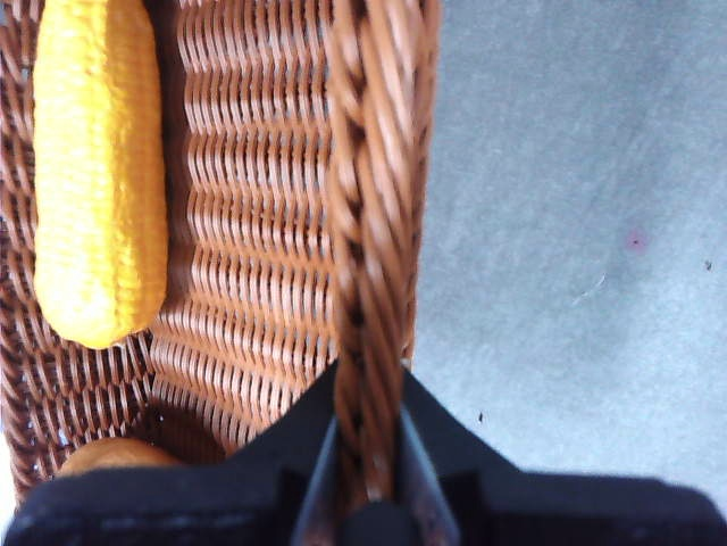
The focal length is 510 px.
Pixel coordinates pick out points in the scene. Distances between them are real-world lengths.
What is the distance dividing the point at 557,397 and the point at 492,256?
91mm

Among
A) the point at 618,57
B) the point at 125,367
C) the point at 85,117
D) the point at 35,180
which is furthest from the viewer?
the point at 618,57

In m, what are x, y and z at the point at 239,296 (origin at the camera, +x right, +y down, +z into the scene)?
(-0.051, 0.010, 0.197)

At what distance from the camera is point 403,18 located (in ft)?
0.284

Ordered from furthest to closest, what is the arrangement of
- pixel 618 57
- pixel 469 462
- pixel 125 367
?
pixel 618 57, pixel 125 367, pixel 469 462

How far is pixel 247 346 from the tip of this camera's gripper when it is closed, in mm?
79

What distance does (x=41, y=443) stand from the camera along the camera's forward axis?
216 mm

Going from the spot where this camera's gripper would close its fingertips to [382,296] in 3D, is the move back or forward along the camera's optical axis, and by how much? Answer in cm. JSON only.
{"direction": "back", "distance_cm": 3.8}

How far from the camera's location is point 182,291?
217 mm

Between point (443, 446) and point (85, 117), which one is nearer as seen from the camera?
point (443, 446)

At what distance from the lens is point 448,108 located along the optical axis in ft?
0.996

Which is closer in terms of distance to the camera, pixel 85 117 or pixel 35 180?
pixel 85 117

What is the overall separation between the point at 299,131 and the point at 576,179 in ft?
0.596

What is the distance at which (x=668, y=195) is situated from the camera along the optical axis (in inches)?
10.90

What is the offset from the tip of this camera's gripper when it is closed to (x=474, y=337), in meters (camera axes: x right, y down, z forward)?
(0.062, 0.014, 0.179)

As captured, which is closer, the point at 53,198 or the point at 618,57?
the point at 53,198

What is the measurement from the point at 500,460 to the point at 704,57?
0.907ft

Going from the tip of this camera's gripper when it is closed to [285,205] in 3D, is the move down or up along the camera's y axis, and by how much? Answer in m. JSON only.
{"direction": "up", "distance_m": 0.049}

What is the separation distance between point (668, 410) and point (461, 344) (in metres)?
0.118

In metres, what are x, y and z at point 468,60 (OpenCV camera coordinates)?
(0.056, -0.122, 0.298)

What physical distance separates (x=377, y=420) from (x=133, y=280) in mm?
136

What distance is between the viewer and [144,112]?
0.642 feet

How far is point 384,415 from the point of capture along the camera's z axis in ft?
0.324

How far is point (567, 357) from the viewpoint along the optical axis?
29.9 cm

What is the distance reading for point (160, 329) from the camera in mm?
229

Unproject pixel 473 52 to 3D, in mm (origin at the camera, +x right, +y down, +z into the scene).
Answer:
(58, -126, 297)
